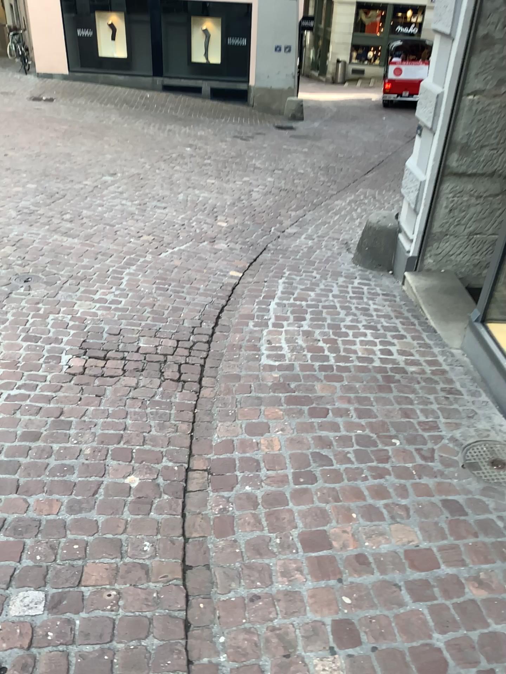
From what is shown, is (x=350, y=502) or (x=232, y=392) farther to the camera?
(x=232, y=392)

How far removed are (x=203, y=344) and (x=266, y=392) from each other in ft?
1.98

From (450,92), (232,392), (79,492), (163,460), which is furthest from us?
(450,92)

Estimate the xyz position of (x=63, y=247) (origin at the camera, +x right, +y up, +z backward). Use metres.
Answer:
(-1.48, 0.65, -4.39)

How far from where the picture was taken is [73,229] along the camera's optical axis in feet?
15.7

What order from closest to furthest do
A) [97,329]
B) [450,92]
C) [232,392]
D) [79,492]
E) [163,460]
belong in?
[79,492], [163,460], [232,392], [97,329], [450,92]

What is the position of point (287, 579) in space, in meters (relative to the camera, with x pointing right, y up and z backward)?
(0.11, -0.77, -1.73)

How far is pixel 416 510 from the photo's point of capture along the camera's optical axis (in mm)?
2002

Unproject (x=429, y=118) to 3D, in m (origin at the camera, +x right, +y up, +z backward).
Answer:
(1.15, 1.37, -3.63)

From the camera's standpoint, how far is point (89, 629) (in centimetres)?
155

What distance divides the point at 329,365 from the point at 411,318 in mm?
894

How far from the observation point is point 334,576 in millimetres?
1741

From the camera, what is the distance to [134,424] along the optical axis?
244 cm

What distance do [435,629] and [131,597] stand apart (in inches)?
34.6

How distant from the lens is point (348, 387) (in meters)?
2.78

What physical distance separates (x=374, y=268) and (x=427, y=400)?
1.94 meters

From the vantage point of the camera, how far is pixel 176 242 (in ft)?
15.7

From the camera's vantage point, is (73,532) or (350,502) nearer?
(73,532)

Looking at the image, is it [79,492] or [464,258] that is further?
[464,258]

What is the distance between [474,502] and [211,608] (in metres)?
1.04

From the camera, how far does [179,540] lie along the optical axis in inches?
73.5

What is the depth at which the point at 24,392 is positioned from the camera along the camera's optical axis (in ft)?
8.46

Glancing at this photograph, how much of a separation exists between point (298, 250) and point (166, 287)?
1.45 m
